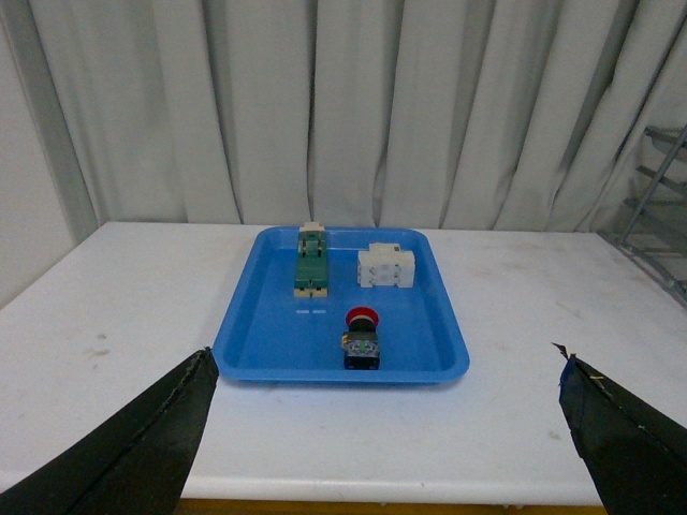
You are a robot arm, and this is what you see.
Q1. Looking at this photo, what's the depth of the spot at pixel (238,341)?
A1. 470 mm, roughly.

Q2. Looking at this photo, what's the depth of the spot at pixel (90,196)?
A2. 716 mm, roughly.

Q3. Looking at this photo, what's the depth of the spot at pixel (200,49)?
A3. 575 mm, roughly.

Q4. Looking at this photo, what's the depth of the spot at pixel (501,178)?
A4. 706 mm, roughly.

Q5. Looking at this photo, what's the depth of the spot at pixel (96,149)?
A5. 665 mm, roughly.

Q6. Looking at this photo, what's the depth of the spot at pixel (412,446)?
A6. 377 mm, roughly.

